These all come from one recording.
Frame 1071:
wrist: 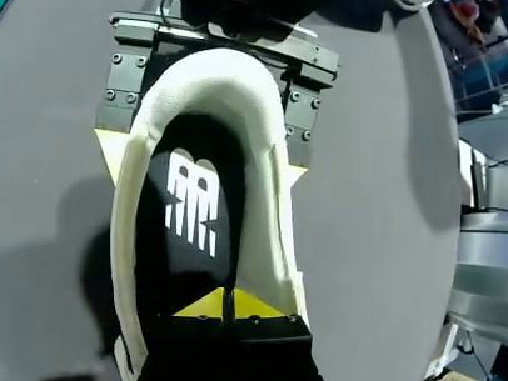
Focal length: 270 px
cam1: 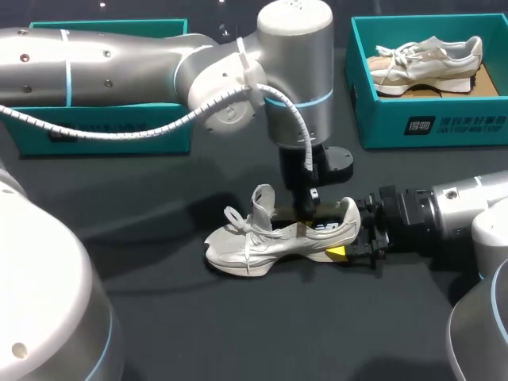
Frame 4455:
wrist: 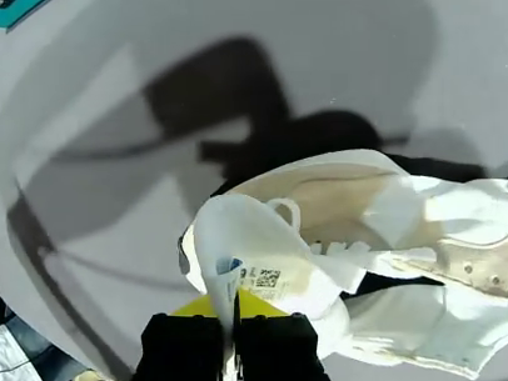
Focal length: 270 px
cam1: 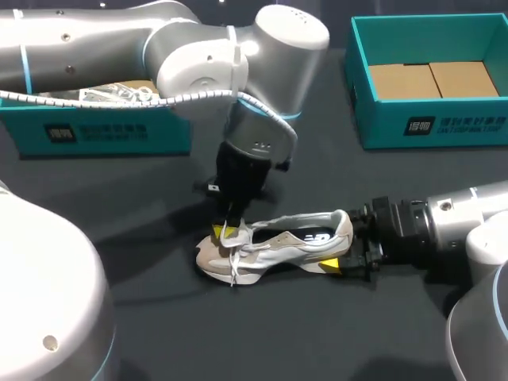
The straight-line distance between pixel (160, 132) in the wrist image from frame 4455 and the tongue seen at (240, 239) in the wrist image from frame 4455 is 12.8 centimetres.
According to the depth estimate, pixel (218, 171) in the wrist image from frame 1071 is 15.1 centimetres from the camera.
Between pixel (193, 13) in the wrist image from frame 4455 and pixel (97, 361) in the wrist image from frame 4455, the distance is 50.1 centimetres.
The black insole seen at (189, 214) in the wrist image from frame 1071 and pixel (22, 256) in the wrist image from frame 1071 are 14.3 centimetres apart.
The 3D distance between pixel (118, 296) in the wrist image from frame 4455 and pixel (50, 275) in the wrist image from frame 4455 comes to 15.3 centimetres.
